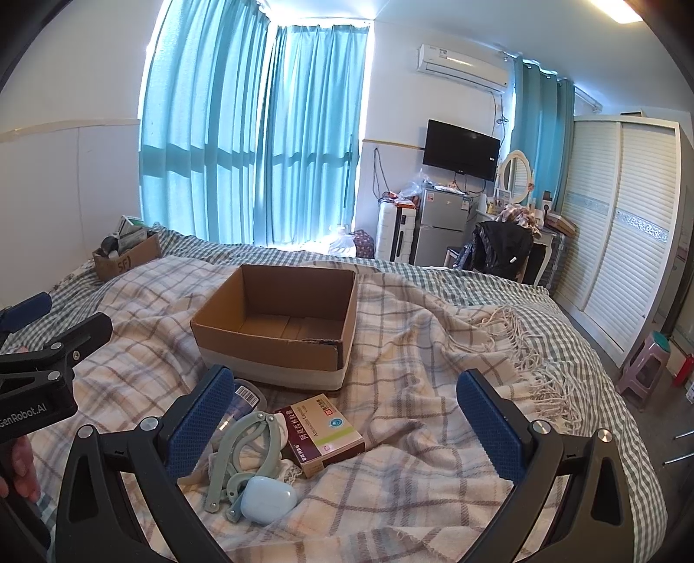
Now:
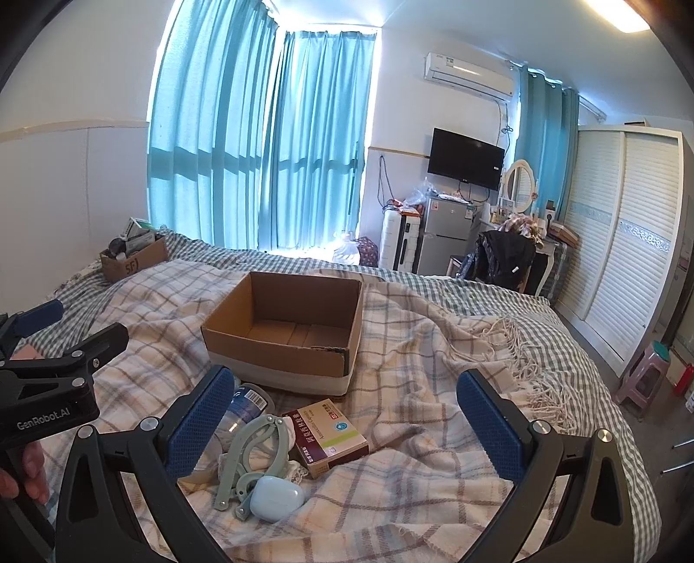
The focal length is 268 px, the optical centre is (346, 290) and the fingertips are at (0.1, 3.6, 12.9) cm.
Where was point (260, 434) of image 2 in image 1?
[251, 432]
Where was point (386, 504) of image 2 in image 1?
[383, 505]
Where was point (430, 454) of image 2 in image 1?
[430, 451]
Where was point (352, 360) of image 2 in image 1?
[346, 352]
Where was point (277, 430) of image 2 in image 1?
[268, 428]
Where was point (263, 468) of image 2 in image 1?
[255, 468]
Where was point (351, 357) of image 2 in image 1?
[345, 350]
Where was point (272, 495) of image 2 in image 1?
[263, 496]
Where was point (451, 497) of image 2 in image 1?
[452, 497]
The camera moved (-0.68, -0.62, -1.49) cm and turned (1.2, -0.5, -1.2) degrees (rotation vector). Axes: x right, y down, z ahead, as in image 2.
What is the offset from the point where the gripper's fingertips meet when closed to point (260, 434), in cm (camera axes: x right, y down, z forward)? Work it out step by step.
In image 1: (251, 432)
Lens distortion: too large to triangulate
Estimated depth ≈ 25.1 cm
Right of the camera ≈ -9.4 cm
Down from the camera ≈ 15.7 cm
Offset = (right, down, depth) - fingertips = (-9.4, 15.7, 25.1) - (0.1, 3.6, 12.9) = (-9.5, 12.1, 12.2) cm
Between the fingers? no
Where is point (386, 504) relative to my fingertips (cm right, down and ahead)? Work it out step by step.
In image 1: (383, 505)
Lens distortion: too large to triangulate
Estimated depth ≈ 18.1 cm
Right of the camera ≈ 3.6 cm
Down from the camera ≈ 19.1 cm
Offset = (right, down, depth) - fingertips = (3.6, 19.1, 18.1) - (0.1, 3.6, 12.9) = (3.5, 15.5, 5.2) cm
Between the fingers? no
